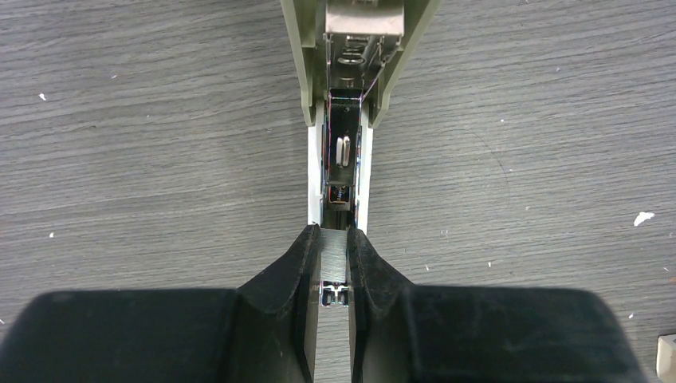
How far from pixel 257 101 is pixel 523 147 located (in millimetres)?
131

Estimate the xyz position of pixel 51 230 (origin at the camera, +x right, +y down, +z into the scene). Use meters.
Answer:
(-0.153, 0.019, 0.182)

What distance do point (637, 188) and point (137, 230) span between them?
0.861ft

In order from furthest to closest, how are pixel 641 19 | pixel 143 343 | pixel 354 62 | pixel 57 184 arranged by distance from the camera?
pixel 57 184 → pixel 641 19 → pixel 354 62 → pixel 143 343

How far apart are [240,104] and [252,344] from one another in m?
0.137

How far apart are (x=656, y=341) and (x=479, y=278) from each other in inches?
4.80

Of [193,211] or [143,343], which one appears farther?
[193,211]

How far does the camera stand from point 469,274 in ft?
0.628

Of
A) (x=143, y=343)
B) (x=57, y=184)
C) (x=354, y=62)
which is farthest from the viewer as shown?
(x=57, y=184)

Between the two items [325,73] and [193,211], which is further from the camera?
[193,211]

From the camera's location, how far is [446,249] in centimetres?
18.6

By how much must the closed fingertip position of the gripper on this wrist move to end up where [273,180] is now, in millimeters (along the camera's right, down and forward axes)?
(-30, -24, 25)

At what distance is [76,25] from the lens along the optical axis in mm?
151

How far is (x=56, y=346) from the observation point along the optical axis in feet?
0.100

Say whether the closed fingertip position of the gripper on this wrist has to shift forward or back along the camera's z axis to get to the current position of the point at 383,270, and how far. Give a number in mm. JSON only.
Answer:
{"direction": "back", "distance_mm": 54}

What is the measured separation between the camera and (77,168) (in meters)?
0.172

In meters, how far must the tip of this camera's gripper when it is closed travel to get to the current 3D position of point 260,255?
0.057

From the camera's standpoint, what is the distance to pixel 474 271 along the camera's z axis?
0.191 meters

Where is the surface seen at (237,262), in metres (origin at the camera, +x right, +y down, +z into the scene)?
(-0.055, 0.037, 0.188)

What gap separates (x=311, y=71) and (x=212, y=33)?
7.2 cm

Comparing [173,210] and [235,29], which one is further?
[173,210]

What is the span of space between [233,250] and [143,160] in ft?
0.209

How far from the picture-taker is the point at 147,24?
0.151 metres

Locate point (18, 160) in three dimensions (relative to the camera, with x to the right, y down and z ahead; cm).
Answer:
(-15.9, -1.7, 17.0)

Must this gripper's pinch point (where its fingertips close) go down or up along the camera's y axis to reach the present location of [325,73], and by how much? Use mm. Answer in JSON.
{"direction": "up", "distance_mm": 57}

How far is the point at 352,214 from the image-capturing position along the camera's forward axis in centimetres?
15.2

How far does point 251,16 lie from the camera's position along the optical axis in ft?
0.493
